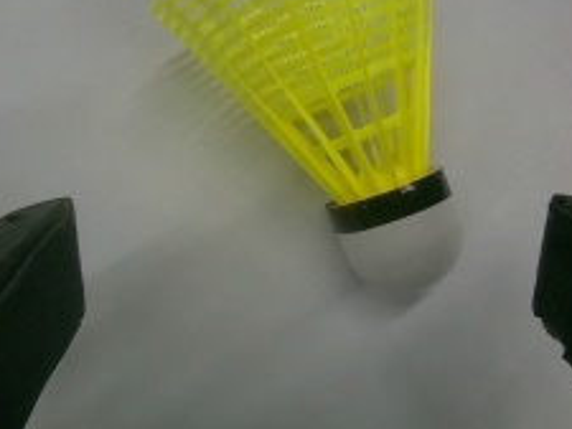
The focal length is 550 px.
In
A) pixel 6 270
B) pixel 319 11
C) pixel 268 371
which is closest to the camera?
pixel 6 270

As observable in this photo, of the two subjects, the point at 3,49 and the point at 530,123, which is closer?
the point at 3,49

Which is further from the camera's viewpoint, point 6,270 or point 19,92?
point 19,92

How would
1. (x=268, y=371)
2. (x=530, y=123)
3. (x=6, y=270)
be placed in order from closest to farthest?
(x=6, y=270), (x=268, y=371), (x=530, y=123)

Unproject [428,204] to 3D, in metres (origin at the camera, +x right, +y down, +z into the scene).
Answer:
(0.028, -0.002, 0.111)

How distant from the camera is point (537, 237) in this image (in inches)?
5.73

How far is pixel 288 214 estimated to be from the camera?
0.132 meters

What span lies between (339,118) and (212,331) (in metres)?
0.053

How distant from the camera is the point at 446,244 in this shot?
116 mm

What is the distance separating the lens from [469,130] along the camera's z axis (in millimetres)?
151

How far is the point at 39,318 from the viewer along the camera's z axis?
3.07 inches

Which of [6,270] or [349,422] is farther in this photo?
[349,422]

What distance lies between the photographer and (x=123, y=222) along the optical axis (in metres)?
0.123

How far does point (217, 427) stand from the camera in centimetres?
11.4

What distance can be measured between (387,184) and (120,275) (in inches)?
2.37

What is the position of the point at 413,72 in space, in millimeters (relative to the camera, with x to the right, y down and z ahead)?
(25, -28, 110)

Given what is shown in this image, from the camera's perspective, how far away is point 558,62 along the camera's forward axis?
0.166 m

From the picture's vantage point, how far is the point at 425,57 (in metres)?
0.111

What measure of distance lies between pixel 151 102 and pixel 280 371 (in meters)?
0.070

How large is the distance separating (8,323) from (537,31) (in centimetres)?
16.4

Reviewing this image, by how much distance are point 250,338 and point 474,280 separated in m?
0.057

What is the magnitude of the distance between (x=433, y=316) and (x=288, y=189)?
0.045 m

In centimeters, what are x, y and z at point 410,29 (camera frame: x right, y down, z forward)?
(2.4, -3.6, 10.6)
